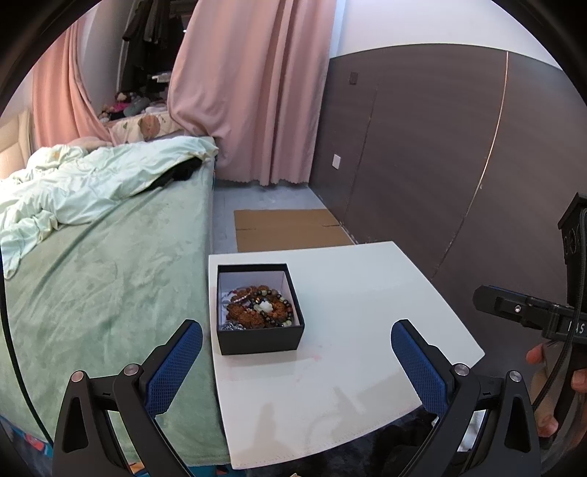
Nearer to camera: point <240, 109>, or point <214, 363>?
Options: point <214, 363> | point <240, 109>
point <214, 363>
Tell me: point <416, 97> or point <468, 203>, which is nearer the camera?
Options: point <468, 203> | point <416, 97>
point <468, 203>
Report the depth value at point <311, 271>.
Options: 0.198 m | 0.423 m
0.423 m
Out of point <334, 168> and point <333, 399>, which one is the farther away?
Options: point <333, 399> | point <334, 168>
point <334, 168>
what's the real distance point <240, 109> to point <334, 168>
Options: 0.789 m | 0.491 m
0.789 m
